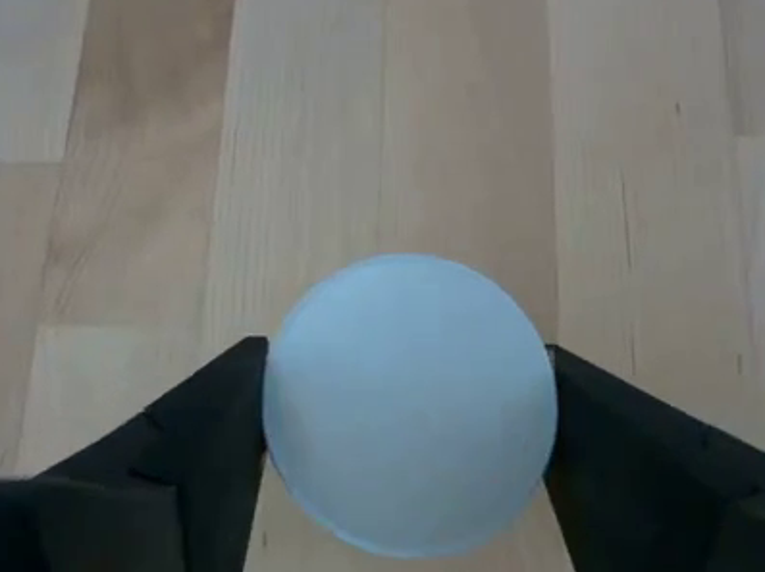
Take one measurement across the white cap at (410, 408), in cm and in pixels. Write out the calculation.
True size ~ 4.5 cm
Edges: (410, 255), (410, 555)
Apparent size = 555 - 255 = 300 px
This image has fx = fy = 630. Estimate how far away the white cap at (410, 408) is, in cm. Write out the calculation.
Depth = focal length * true size / apparent size = 630 * 4.5 / 300 = 9.4 cm
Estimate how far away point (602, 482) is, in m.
0.08
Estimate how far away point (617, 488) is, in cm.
7.3
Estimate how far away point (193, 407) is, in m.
0.08
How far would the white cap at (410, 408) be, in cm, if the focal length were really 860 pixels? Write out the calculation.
Depth = focal length * true size / apparent size = 860 * 4.5 / 300 = 12.9 cm
